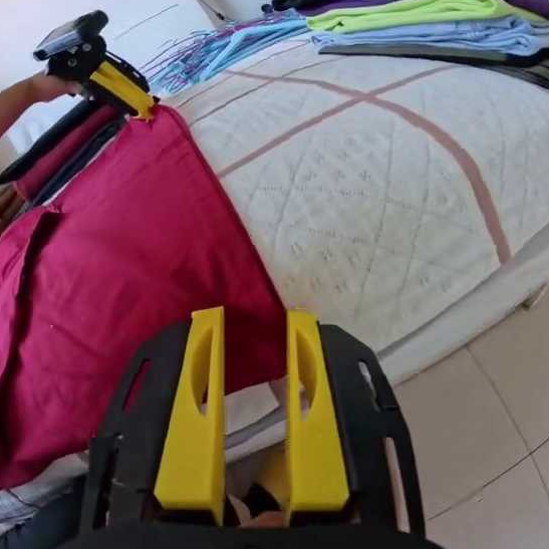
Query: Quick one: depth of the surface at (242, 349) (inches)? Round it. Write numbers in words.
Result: Seven inches
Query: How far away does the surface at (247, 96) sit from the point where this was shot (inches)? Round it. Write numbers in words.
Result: Fourteen inches
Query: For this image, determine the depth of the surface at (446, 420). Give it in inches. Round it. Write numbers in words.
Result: Twenty-one inches
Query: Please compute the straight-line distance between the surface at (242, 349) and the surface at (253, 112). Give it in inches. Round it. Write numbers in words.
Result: Eleven inches
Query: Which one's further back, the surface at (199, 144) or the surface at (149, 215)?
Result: The surface at (199, 144)
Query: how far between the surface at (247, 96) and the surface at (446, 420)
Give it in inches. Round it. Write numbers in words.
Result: Thirty inches
